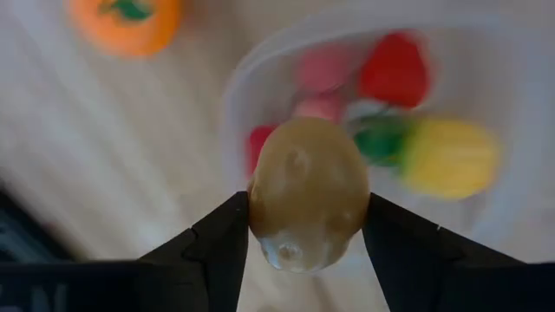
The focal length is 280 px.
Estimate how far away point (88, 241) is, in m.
0.294
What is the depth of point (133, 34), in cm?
14.2
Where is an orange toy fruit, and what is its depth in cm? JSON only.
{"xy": [130, 26], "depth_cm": 13.6}
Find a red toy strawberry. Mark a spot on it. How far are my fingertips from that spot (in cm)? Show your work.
Where the fingertips would meet: at (305, 207), depth ≈ 11.0 cm
Red toy strawberry: at (395, 74), depth ≈ 15.9 cm
Ahead = object depth - fingertip depth = 15.9 - 11.0 = 4.9 cm
Right of the fingertips ≈ 5.6 cm
Down from the fingertips ≈ -6.7 cm
Total distance = sqrt(ahead^2 + right^2 + down^2) = sqrt(4.9^2 + 5.6^2 + (-6.7)^2) = 10.0 cm
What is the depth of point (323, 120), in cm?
9.8
